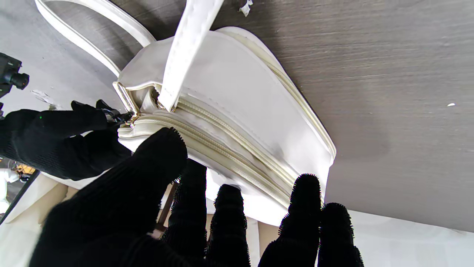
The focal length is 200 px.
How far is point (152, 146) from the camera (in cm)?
7.9
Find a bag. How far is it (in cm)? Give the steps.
Pixel: (204, 84)
Opposite edges: (119, 140), (260, 41)
Apparent size = √((260 - 119)² + (140 - 41)²) = 172 px
True size ≈ 12.4 cm
Distance = focal length · true size / apparent size = 200 · 12.4 / 172 = 14.4 cm
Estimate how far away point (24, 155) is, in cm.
18.8
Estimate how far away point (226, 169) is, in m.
0.130
